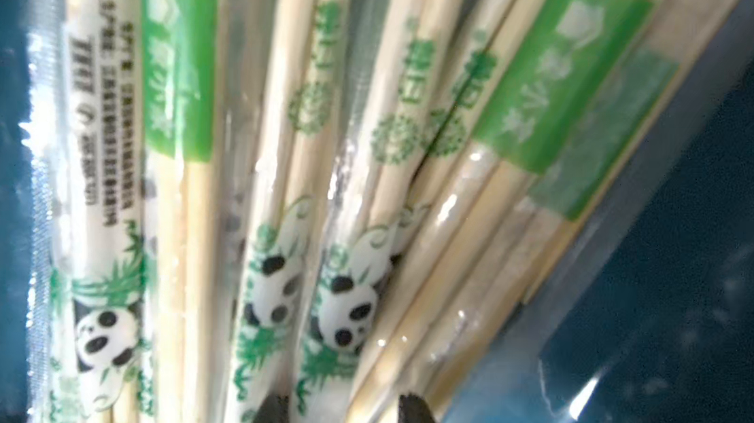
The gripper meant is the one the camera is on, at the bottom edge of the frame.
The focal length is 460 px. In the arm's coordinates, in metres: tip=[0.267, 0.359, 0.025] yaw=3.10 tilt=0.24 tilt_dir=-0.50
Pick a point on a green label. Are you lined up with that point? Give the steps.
Green label: pixel (592, 15)
Where the gripper would land: (343, 413)
Error right in the image ≈ 0.035 m
Error up in the image ≈ 0.075 m
Image right, in the arm's axes = (cos(yaw), sin(yaw)) = (cos(3.10), sin(3.10)) = (-0.999, 0.042)
Image up, in the arm's axes = (-sin(yaw), cos(yaw)) = (-0.042, -0.999)
Move = error right · image right + error up · image up = 0.035 · (-0.999, 0.042) + 0.075 · (-0.042, -0.999) = (-0.038, -0.073) m
Target = tip + move = (0.267, 0.359) + (-0.038, -0.073) = (0.229, 0.286) m
Length of the move = √((-0.038)² + (-0.073)²) = 0.082 m
Lined up (within 0.02 m)? 0.082 ≥ 0.02, so no
